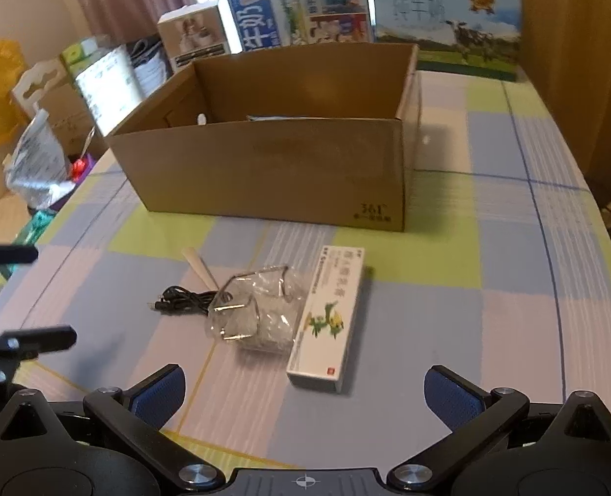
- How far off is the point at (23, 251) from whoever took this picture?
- 0.236 meters.
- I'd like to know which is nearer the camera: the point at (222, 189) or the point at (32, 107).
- The point at (222, 189).
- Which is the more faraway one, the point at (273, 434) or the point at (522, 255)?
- The point at (522, 255).
